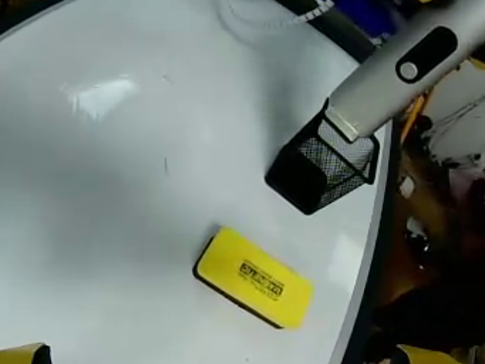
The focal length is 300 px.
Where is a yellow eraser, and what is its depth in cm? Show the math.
Pixel: (233, 265)
Endpoints: (240, 305), (272, 257)
Size in pixels = √((272 - 240)² + (305 - 257)²) = 58 px
Actual size ≈ 5.3 cm
Depth = focal length · actual size / size in pixels = 300 · 5.3 / 58 = 27.4 cm
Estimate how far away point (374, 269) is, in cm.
35.7
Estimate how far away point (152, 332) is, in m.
0.23
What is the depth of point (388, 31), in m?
1.35
